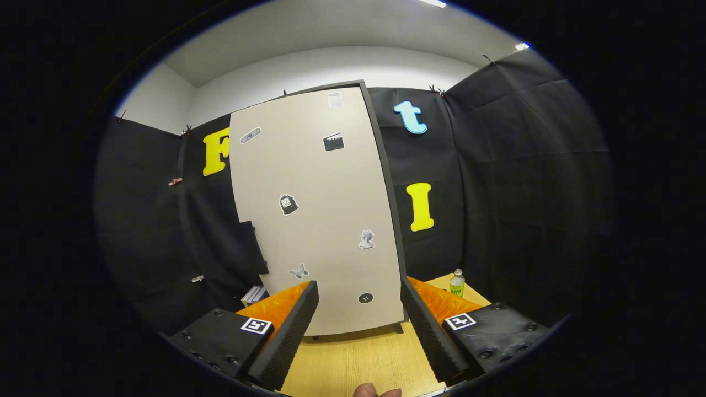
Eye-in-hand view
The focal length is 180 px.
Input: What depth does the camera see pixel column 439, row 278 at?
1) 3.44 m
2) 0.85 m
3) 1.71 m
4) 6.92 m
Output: 2
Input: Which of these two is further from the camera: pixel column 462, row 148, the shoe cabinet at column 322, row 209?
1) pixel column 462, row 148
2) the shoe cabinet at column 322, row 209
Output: 1
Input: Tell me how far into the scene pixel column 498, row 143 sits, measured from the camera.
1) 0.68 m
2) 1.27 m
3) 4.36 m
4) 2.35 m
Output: 1
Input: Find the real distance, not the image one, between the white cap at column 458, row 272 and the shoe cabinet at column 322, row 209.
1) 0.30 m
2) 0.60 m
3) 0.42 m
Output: 2
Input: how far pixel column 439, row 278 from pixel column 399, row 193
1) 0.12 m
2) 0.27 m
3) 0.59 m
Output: 3
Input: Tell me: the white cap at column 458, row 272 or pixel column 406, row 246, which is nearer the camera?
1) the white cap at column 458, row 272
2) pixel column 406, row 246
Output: 1
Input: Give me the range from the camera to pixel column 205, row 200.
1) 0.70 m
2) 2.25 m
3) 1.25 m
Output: 1
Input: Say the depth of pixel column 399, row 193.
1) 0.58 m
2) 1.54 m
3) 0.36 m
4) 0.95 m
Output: 4
